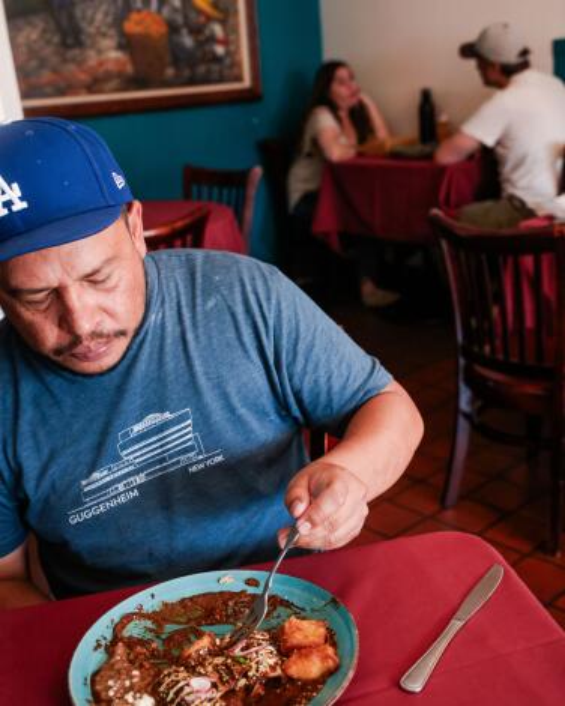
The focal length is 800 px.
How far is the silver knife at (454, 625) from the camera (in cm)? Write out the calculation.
Opposite edges: (503, 567), (405, 692)
Actual span across the view ~ 16.1 cm
Span in pixels = sqrt((503 - 405)**2 + (692 - 567)**2) = 159 px
Depth = focal length * actual span / span in pixels = 800 * 16.1 / 159 = 81.0 cm
